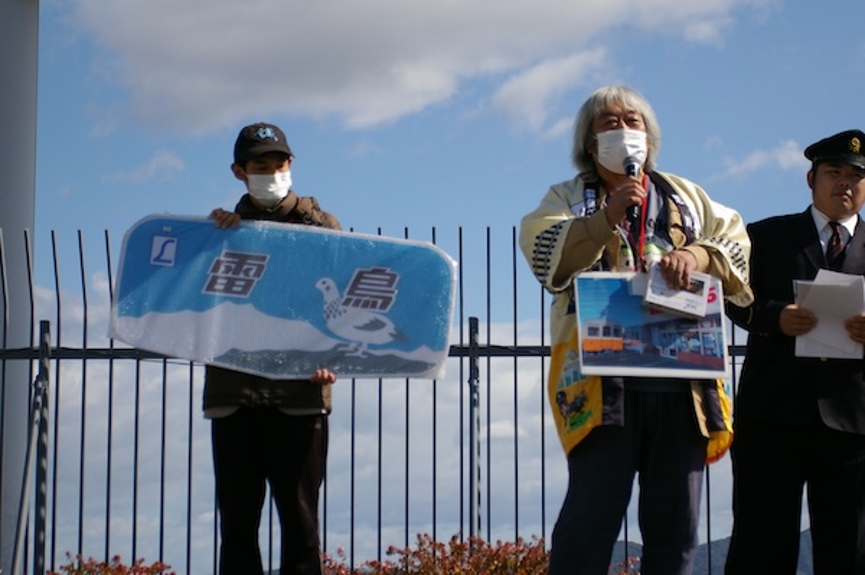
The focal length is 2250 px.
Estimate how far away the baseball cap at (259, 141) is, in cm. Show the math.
Edge pixels: (233, 162), (292, 151)
Real span parallel to the image plane ≈ 17.3 cm
Span in pixels = √((292 - 233)² + (162 - 151)²) = 60 px
Distance from the camera = focal length · real span / span in pixels = 2250 · 17.3 / 60 = 648.8 cm
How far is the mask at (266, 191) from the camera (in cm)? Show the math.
Edge pixels: (247, 186), (291, 186)
Real span parallel to the image plane ≈ 12.8 cm
Span in pixels = 291 - 247 = 44 px
Distance from the camera = focal length · real span / span in pixels = 2250 · 12.8 / 44 = 654.5 cm
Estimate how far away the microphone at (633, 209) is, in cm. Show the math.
Edge pixels: (630, 155), (634, 220)
Real span parallel to the image plane ≈ 17.7 cm
Span in pixels = √((634 - 630)² + (220 - 155)²) = 65 px
Distance from the camera = focal length · real span / span in pixels = 2250 · 17.7 / 65 = 612.7 cm
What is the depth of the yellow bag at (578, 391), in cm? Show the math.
Edge pixels: (576, 328), (566, 455)
Real span parallel to the image plane ≈ 35.5 cm
Span in pixels = √((576 - 566)² + (455 - 328)²) = 127 px
Distance from the camera = focal length · real span / span in pixels = 2250 · 35.5 / 127 = 628.9 cm
